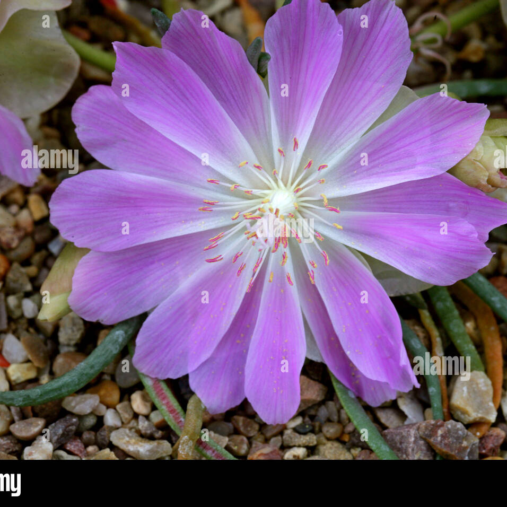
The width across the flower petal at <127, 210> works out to 0.8 cm.
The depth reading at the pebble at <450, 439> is 11.7 cm.
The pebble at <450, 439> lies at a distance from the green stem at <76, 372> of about 4.2 cm.
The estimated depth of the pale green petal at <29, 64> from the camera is 12.2 cm.
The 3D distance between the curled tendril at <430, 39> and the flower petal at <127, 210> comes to 4.9 cm.
